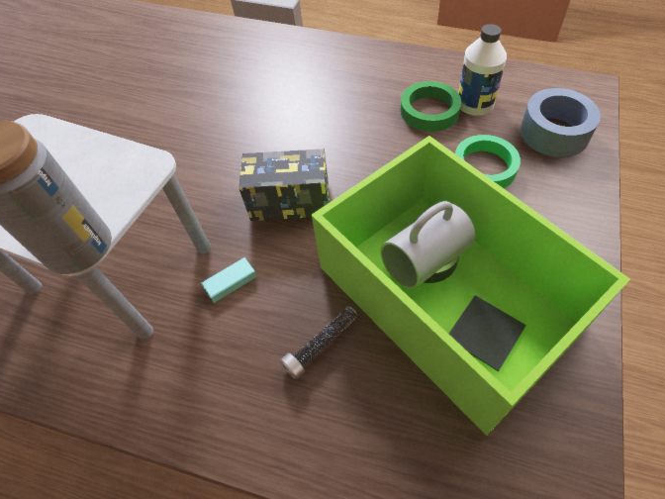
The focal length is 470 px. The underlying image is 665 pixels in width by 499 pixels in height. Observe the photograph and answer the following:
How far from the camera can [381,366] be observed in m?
0.577

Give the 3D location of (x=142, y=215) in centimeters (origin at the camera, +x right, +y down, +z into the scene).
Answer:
(-28.5, -5.2, 74.1)

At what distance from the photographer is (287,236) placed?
2.294 ft

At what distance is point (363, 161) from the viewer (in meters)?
0.772

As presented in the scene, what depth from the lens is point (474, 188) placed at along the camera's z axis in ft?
1.961

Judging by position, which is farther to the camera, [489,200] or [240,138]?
[240,138]

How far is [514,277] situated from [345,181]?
0.296 m

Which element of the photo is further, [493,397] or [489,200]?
[489,200]

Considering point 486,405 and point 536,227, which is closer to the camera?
point 486,405

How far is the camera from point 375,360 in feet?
1.910

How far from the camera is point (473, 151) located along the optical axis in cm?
76.7

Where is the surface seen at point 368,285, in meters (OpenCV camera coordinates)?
(0.042, 0.042, 0.548)

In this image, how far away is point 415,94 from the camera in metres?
0.836

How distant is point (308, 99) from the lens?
2.850 feet

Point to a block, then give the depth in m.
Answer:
(229, 279), 0.645 m

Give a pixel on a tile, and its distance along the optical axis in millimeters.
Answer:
(487,332), 584 millimeters

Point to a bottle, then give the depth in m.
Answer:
(482, 72), 0.746 m

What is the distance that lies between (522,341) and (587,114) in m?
0.408

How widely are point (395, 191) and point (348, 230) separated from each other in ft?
0.280

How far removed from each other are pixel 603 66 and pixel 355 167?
81.54 inches
